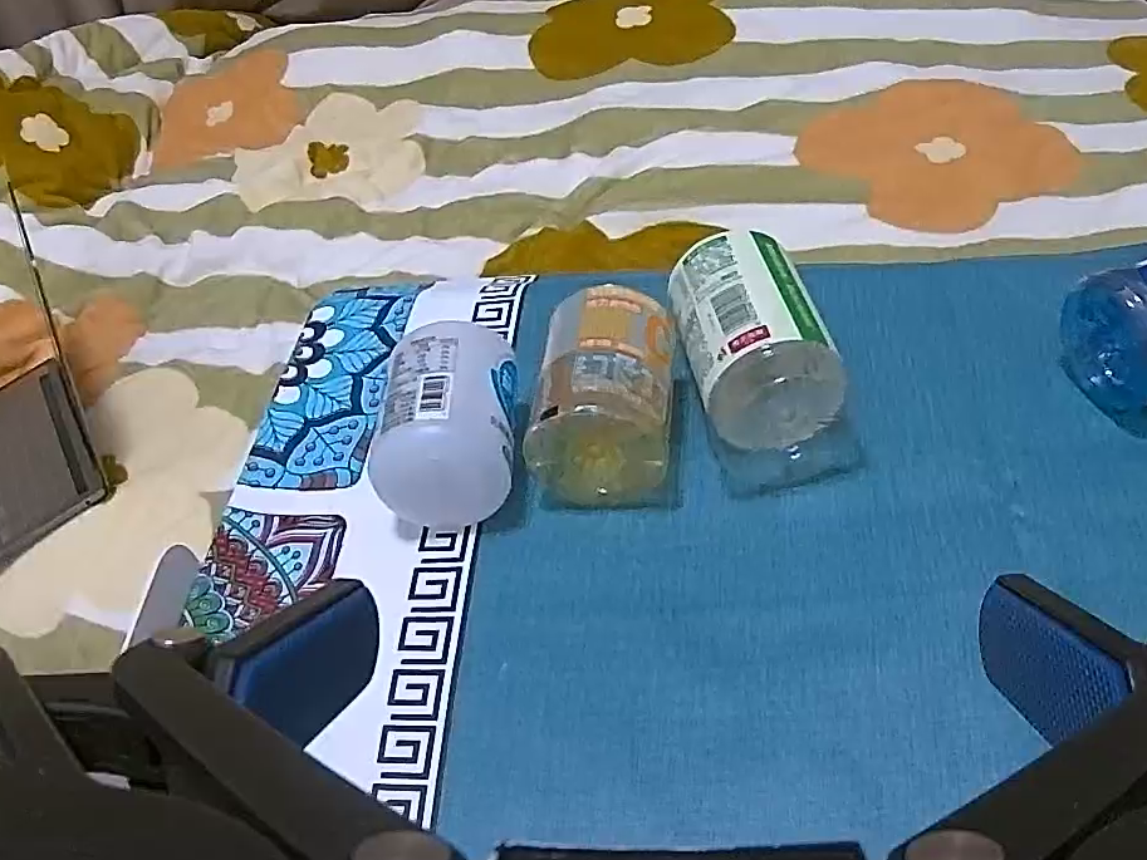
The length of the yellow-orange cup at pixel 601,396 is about 97 millimetres.
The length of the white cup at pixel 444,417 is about 92 millimetres.
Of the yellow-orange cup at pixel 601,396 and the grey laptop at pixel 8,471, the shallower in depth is the yellow-orange cup.
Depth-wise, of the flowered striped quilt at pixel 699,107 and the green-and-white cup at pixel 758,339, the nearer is the green-and-white cup.
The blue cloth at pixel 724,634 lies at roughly 349 millimetres from the camera.
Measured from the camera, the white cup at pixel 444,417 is 364 millimetres away.
